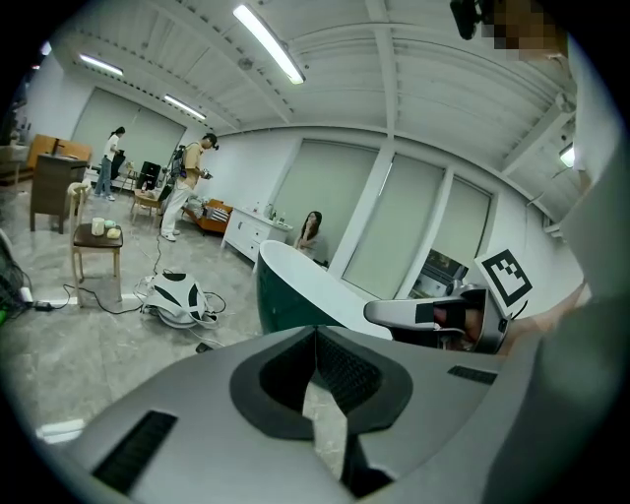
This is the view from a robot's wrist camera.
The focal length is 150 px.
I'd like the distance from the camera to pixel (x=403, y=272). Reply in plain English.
Approximately 184cm.
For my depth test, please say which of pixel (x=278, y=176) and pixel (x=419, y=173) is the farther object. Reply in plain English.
Pixel (x=278, y=176) lies farther out.
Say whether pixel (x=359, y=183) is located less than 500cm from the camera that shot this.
Yes
